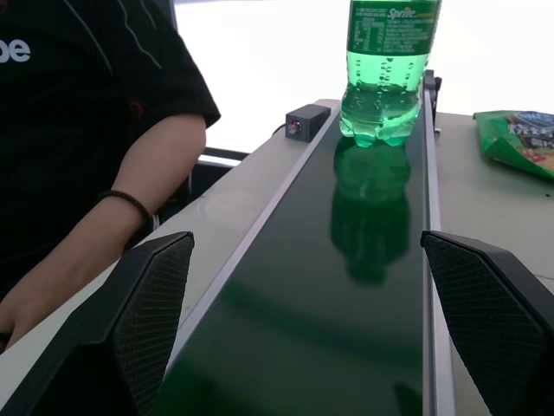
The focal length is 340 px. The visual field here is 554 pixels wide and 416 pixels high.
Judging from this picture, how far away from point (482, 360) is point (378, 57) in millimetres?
242

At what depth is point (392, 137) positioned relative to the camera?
286 mm

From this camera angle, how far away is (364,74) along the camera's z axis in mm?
274

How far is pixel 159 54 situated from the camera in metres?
0.469

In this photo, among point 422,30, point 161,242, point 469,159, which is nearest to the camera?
point 161,242

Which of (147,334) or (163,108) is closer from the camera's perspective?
(147,334)

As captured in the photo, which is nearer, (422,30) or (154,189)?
(422,30)

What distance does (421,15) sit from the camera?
0.777ft

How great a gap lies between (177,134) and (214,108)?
0.322 feet

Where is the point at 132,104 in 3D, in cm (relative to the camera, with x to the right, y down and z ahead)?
(-20.7, -15.2, 48.9)

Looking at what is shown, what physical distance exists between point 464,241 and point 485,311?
0.77 inches

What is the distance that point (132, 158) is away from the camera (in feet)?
1.389

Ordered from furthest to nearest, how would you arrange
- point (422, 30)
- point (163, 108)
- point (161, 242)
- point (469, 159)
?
1. point (163, 108)
2. point (469, 159)
3. point (422, 30)
4. point (161, 242)

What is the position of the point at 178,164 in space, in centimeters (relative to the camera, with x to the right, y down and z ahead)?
(-12.7, -6.0, 44.6)

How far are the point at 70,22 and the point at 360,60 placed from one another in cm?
37.9

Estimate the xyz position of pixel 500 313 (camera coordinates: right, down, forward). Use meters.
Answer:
(0.045, 0.020, 0.067)

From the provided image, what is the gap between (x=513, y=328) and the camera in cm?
6.3

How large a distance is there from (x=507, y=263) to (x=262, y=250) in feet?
0.371

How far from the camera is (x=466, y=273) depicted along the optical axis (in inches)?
3.15

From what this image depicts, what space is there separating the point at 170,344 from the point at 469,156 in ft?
1.438

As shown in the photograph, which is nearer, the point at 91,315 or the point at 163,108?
the point at 91,315

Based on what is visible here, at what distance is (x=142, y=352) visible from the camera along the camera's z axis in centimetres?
6.6

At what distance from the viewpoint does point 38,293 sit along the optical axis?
0.321 metres
